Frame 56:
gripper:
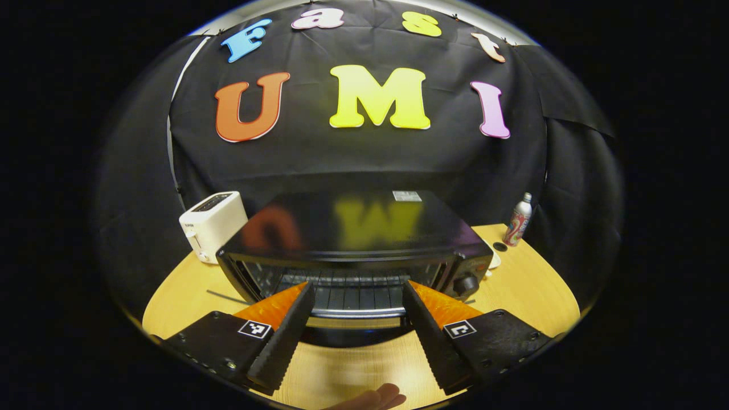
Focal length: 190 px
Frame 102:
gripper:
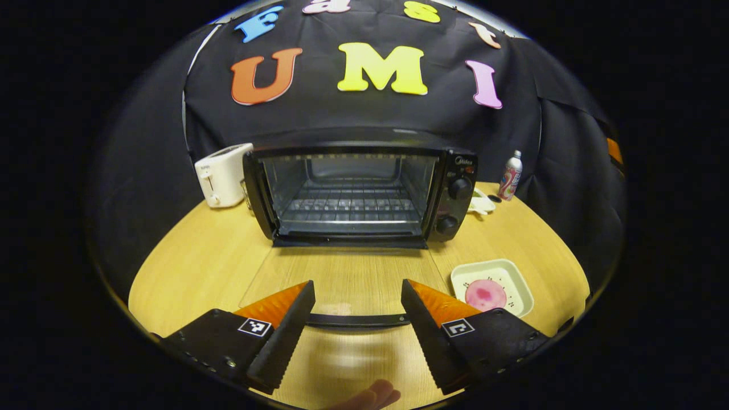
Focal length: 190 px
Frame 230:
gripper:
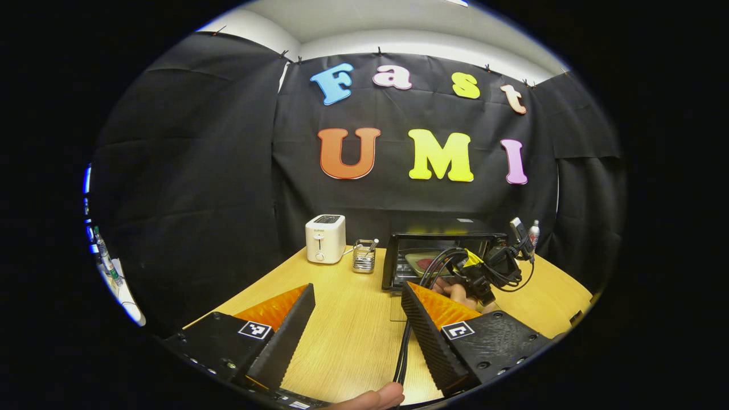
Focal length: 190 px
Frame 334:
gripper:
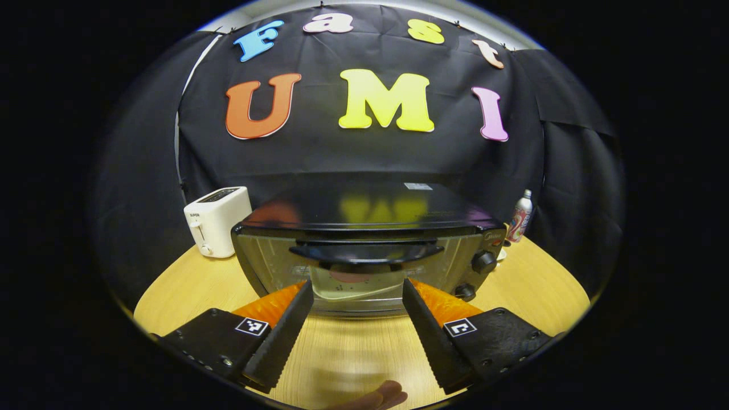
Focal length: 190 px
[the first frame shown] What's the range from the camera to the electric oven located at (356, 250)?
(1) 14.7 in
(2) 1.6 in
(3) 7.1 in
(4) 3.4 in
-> 3
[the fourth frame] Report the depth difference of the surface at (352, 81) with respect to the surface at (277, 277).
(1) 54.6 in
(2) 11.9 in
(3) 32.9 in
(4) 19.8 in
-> 2
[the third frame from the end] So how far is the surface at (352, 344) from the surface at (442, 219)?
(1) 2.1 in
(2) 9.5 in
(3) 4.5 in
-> 2
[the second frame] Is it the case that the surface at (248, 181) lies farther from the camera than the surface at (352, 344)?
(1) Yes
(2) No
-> 1
